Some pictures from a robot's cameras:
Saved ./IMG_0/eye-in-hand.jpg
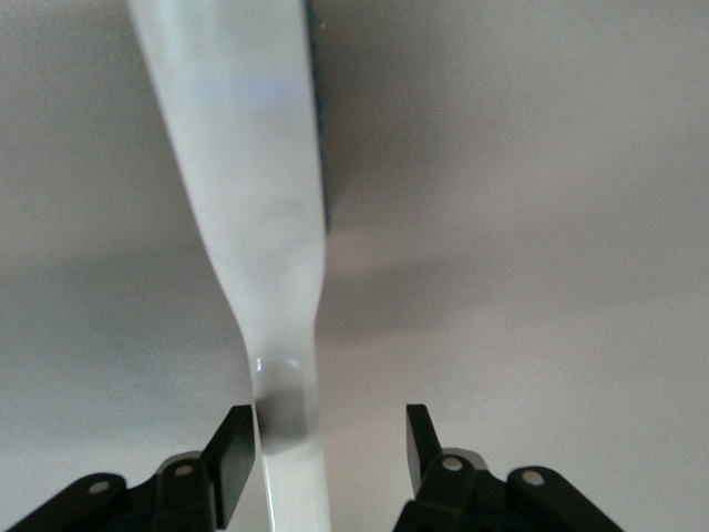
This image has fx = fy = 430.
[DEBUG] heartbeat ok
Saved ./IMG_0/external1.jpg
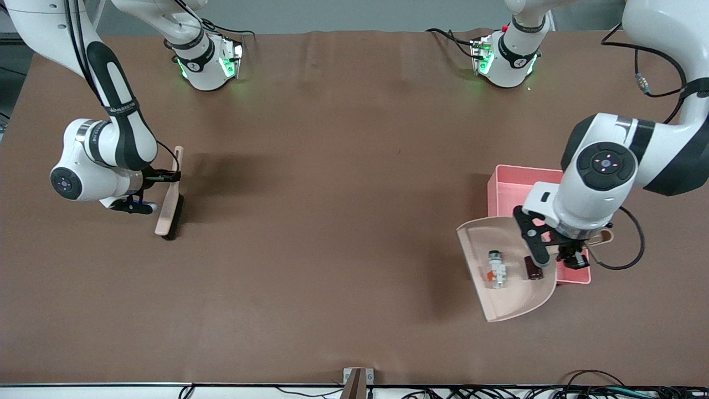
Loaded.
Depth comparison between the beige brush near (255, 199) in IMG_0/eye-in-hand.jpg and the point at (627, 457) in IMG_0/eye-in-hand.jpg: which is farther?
point at (627, 457) in IMG_0/eye-in-hand.jpg
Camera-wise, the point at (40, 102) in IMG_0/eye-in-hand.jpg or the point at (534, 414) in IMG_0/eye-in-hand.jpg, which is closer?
point at (40, 102) in IMG_0/eye-in-hand.jpg
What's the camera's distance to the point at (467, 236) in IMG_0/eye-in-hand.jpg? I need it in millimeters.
184
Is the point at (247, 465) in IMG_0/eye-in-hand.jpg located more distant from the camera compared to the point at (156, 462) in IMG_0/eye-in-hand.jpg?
nope
